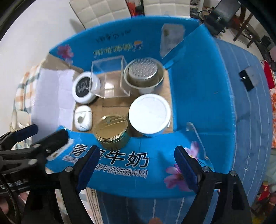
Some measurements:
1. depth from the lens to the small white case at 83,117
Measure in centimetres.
20.0 centimetres.
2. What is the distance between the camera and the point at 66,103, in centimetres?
21.3 centimetres.
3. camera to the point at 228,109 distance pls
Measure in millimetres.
99 millimetres.
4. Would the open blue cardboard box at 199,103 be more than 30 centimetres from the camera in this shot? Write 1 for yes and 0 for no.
0
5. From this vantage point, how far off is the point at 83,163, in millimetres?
77 millimetres.
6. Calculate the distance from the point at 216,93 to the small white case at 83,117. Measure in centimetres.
23.4 centimetres.
